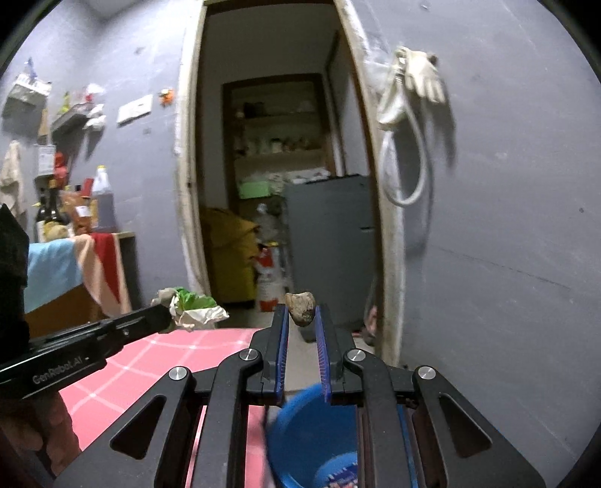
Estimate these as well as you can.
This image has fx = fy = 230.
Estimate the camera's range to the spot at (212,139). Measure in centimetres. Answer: Maybe 178.5cm.
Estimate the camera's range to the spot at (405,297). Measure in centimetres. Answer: Maybe 79.3cm.
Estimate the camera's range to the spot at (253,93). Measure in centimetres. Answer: Maybe 181.2cm.
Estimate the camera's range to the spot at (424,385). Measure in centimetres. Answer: Maybe 5.8cm.
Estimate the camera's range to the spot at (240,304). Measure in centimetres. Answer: Maybe 177.5cm.
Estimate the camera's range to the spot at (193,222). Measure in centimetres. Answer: Maybe 73.7cm.
